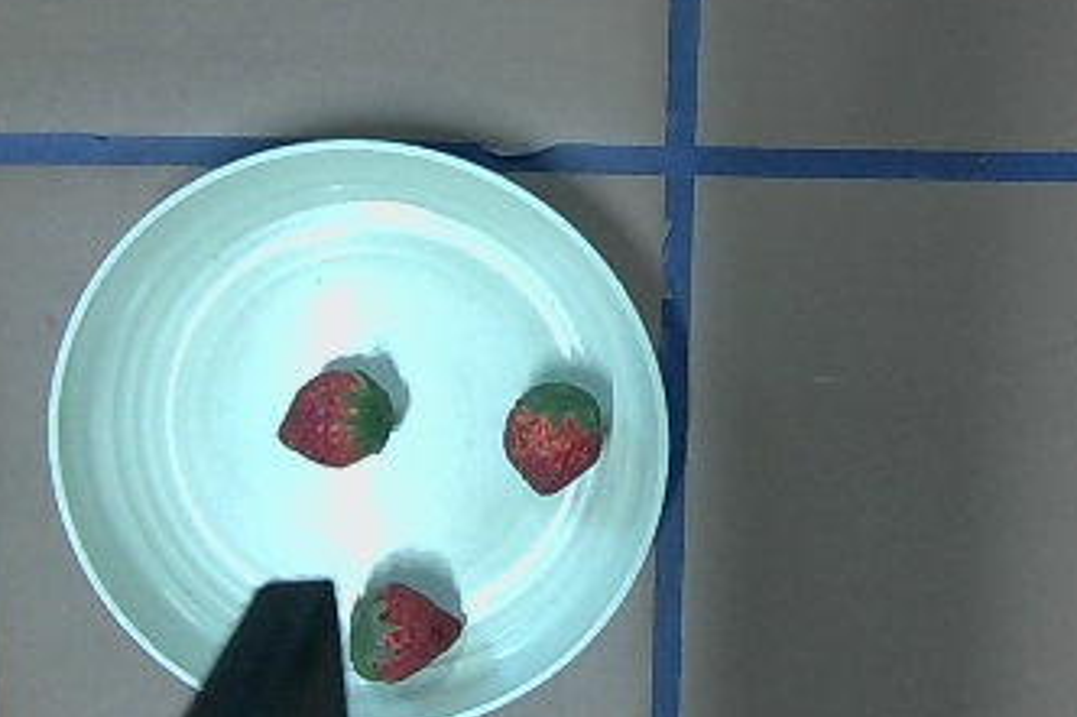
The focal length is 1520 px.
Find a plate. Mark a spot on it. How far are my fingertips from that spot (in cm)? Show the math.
Where the fingertips would meet: at (793, 626), depth ~ 15.9 cm
Plate: at (176, 429), depth ~ 50.0 cm
Ahead = object depth - fingertip depth = 50.0 - 15.9 = 34.1 cm
Right of the fingertips ~ -17.9 cm
Down from the fingertips ~ 1.8 cm
Distance = sqrt(ahead**2 + right**2 + down**2) = sqrt(34.1**2 + (-17.9)**2 + 1.8**2) = 38.6 cm
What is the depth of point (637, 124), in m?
0.495
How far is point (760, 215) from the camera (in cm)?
50.1
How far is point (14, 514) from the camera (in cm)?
51.3
